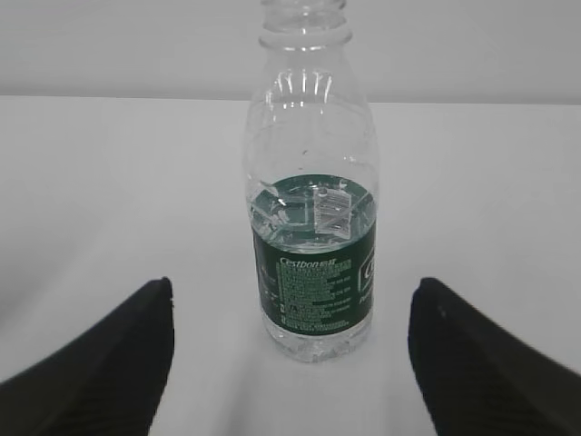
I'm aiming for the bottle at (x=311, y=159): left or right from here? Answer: right
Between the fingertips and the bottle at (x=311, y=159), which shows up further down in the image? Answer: the fingertips
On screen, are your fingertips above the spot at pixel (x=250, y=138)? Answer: no
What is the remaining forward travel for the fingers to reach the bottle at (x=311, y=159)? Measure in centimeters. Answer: 6.5 cm
